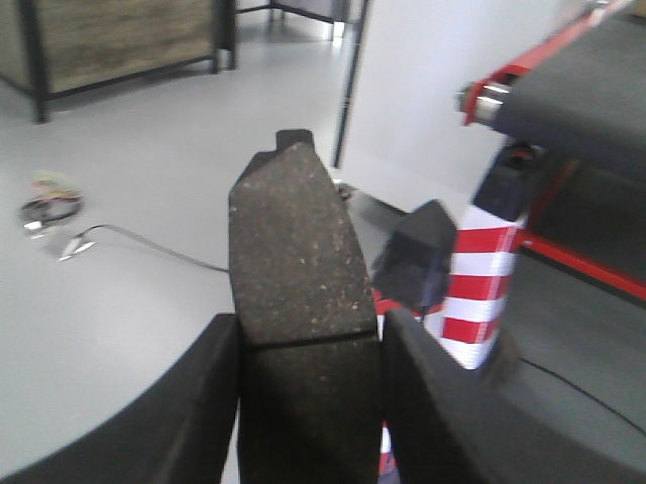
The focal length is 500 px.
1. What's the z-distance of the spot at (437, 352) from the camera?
About 10 cm from the camera.
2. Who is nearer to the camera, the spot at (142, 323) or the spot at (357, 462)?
I'd say the spot at (357, 462).
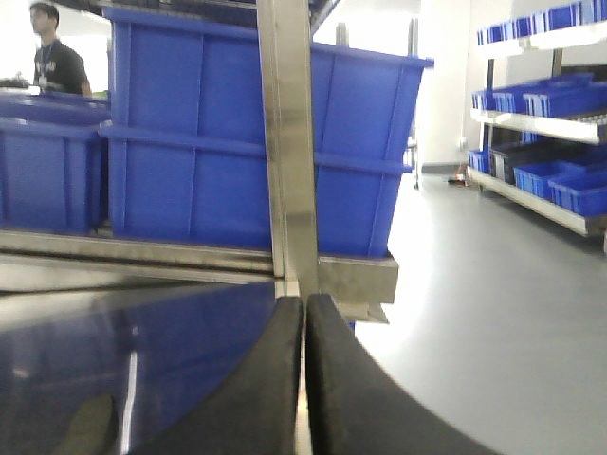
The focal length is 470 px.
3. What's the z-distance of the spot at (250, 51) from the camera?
About 69 cm from the camera.
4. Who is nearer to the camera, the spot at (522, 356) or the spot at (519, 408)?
I'd say the spot at (519, 408).
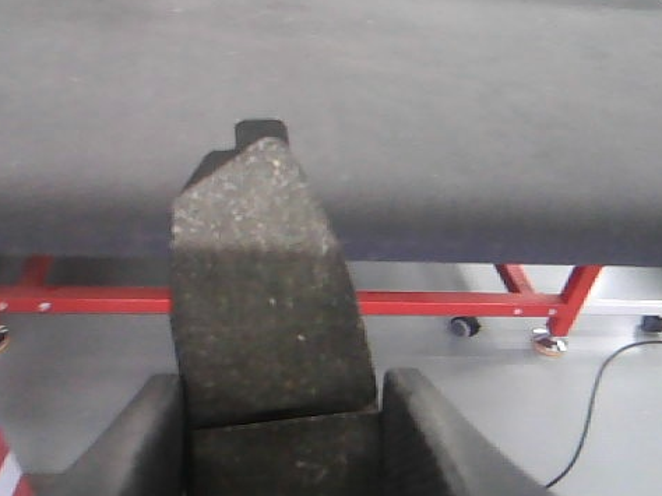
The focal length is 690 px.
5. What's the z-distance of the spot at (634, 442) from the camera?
About 140 cm from the camera.
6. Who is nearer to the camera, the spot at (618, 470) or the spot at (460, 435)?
I'd say the spot at (460, 435).
